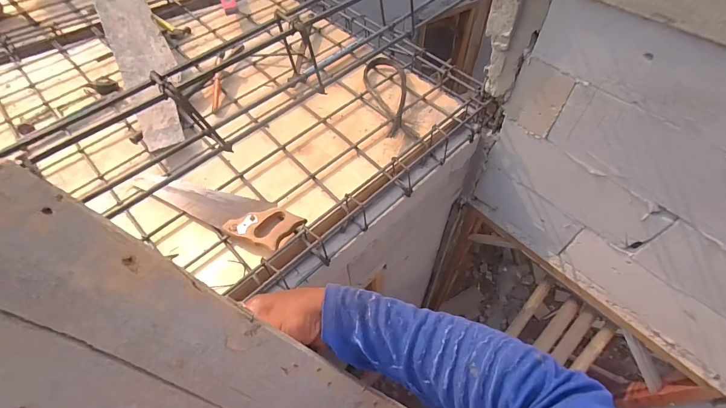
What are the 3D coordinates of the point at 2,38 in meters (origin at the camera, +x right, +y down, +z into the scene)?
(-1.337, -0.613, 1.301)

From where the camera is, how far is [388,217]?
101.3 cm

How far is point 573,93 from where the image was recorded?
2.789ft

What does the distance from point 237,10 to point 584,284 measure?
63.12 inches

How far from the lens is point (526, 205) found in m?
1.18

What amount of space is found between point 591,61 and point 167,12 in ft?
4.99

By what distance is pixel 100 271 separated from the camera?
22.5 cm

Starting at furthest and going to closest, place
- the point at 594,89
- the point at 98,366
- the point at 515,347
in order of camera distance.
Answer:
1. the point at 594,89
2. the point at 515,347
3. the point at 98,366

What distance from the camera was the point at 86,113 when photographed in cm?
112.9

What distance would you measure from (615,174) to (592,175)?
58mm

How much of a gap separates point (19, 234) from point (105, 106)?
1.18 metres

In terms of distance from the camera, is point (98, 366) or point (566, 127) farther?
point (566, 127)

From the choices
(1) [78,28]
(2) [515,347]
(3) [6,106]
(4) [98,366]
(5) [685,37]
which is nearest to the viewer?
(4) [98,366]

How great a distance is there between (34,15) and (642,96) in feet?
6.84

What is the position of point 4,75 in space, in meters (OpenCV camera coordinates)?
(-1.248, -0.449, 1.221)

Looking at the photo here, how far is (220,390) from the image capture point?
0.975ft

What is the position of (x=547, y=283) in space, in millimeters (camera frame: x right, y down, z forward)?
(776, 337, 1474)

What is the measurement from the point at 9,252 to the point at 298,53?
121.1cm

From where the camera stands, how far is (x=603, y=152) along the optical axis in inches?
34.90

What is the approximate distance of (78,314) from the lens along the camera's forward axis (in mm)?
225

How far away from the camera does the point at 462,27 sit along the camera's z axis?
2.19 meters

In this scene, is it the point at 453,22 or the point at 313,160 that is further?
the point at 453,22

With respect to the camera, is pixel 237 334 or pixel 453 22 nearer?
pixel 237 334
